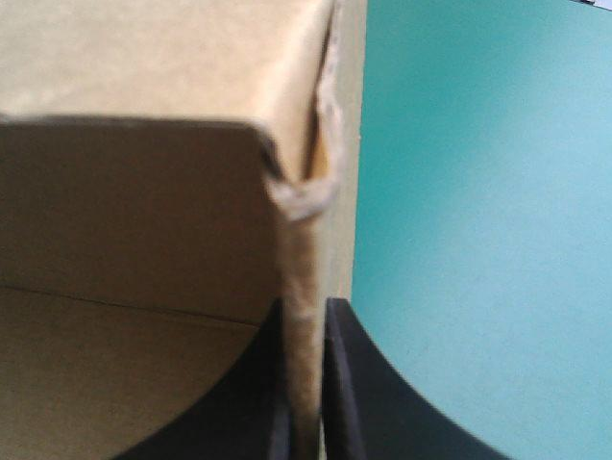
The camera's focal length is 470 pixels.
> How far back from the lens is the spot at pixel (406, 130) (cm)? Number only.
32.7
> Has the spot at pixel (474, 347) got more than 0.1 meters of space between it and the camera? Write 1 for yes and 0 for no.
1
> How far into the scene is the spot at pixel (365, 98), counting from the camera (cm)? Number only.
34.8
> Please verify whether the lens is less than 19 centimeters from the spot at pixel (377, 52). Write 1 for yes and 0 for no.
0
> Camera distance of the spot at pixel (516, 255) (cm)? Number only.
26.7
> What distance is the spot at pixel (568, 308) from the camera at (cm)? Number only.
24.8
